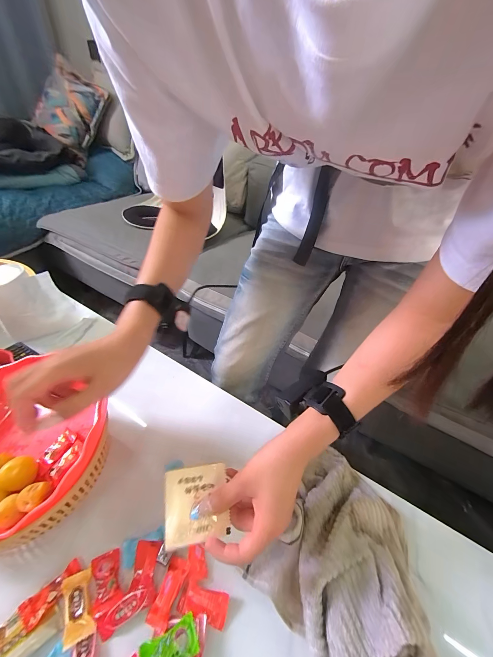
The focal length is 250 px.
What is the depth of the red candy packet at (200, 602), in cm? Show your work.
Endpoints: (180, 597), (227, 614)
Real size ≈ 5.3 cm
Apparent size = sqrt((227 - 180)^2 + (614 - 597)^2) = 50 px
Distance = focal length * real size / apparent size = 250 * 5.3 / 50 = 26.5 cm
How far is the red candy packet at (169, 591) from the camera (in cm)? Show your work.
Endpoints: (182, 558), (154, 633)
Real size ≈ 8.6 cm
Apparent size = sqrt((182 - 154)^2 + (633 - 558)^2) = 80 px
Distance = focal length * real size / apparent size = 250 * 8.6 / 80 = 26.9 cm
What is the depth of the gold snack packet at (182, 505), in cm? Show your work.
Endpoints: (196, 466), (196, 545)
Real size ≈ 8.1 cm
Apparent size = 545 - 466 = 79 px
Distance = focal length * real size / apparent size = 250 * 8.1 / 79 = 25.6 cm
